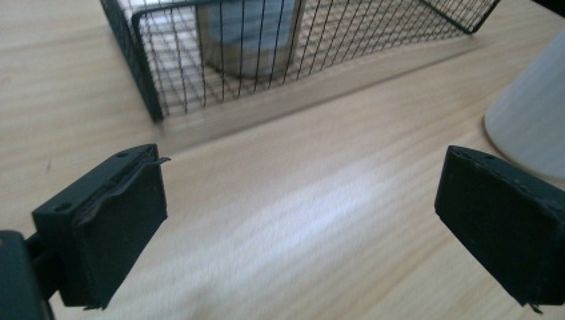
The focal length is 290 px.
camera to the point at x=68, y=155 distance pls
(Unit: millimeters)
178 millimeters.
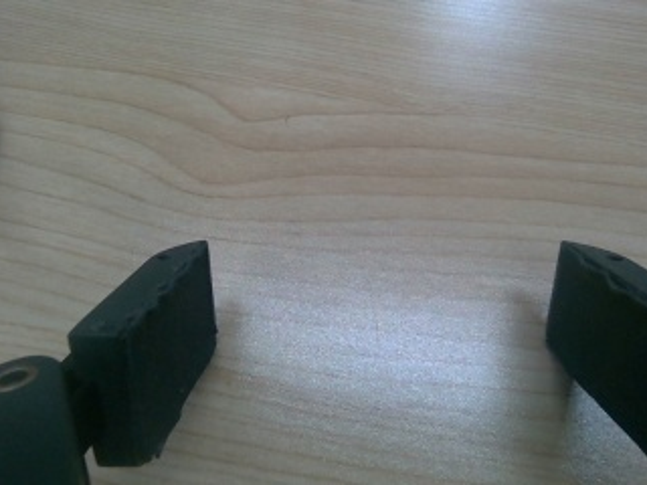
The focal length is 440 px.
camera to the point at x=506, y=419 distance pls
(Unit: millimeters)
95 millimeters.
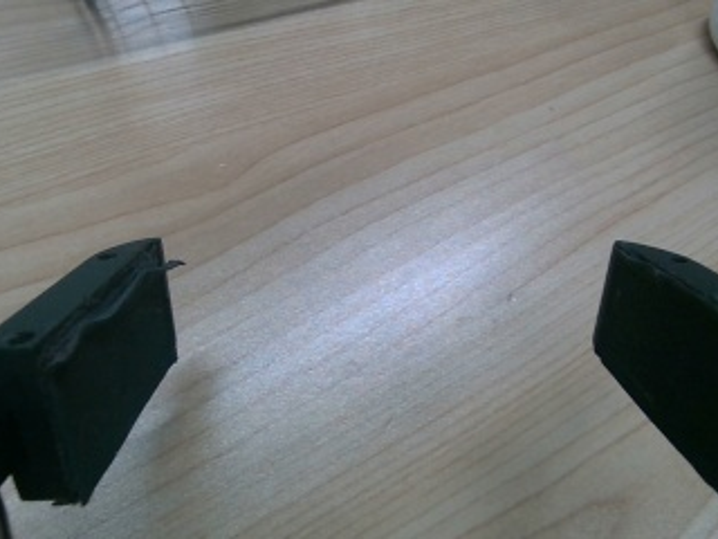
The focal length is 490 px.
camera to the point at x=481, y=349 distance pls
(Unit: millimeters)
129 millimeters.
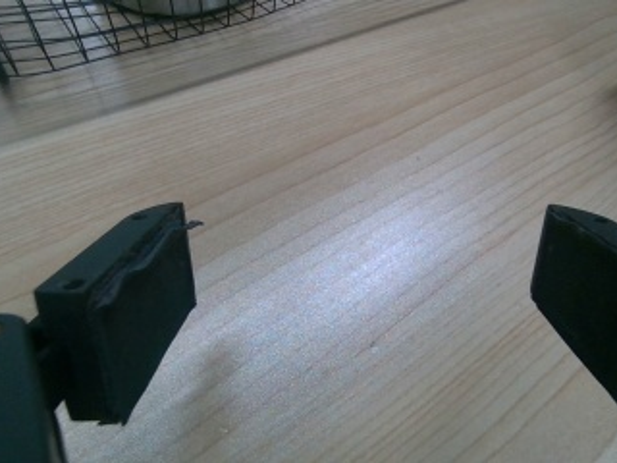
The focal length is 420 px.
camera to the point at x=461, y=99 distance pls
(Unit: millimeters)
201 millimeters.
